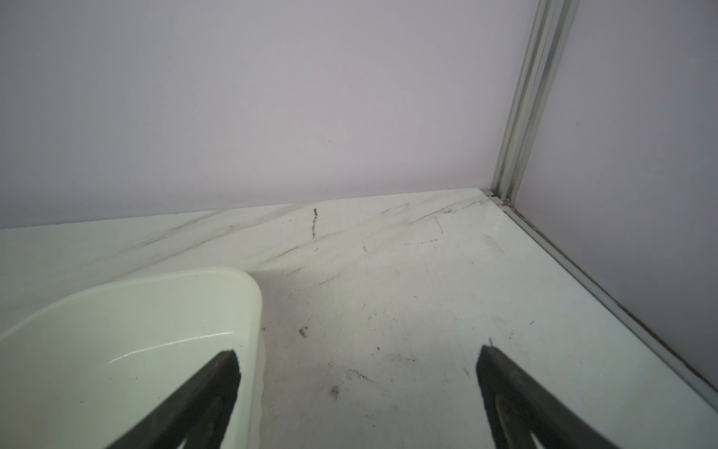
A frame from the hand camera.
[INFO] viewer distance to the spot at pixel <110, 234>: 14.0 inches
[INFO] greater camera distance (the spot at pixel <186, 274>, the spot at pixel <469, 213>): the spot at pixel <469, 213>
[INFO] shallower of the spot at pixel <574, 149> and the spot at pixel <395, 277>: the spot at pixel <395, 277>
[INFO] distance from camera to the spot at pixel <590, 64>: 11.9 inches
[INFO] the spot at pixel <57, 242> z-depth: 13.5 inches
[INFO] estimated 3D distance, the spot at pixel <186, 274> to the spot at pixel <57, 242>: 12.3 inches
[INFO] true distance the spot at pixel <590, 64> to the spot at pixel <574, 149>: 3.7 inches
